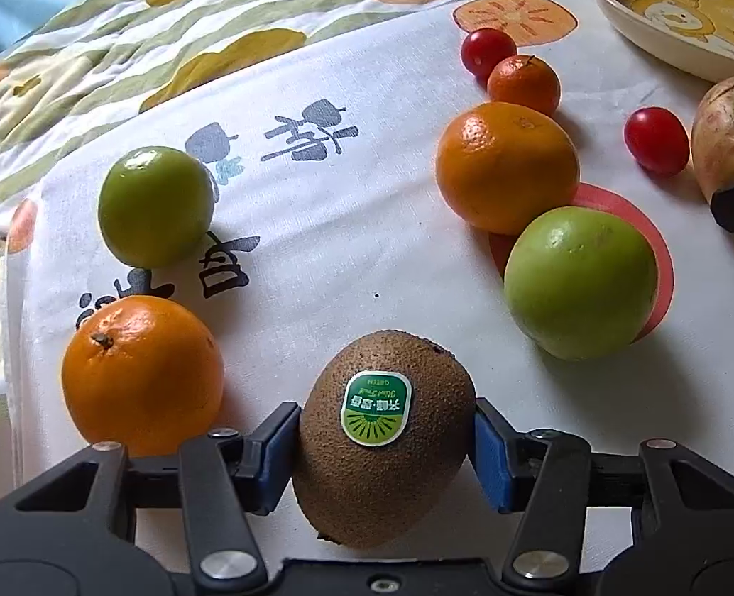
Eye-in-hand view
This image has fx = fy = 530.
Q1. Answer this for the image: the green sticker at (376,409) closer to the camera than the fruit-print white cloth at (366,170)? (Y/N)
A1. Y

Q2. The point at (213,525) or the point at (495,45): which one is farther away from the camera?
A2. The point at (495,45)

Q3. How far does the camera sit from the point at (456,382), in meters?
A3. Approx. 0.137 m

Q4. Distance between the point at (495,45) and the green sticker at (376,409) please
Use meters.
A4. Approx. 0.222 m

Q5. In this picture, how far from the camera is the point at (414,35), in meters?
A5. Approx. 0.316 m

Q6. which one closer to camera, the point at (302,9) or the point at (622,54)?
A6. The point at (622,54)

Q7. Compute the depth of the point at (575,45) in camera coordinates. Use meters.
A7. Approx. 0.287 m

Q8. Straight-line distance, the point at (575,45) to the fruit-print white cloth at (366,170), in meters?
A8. Approx. 0.167 m

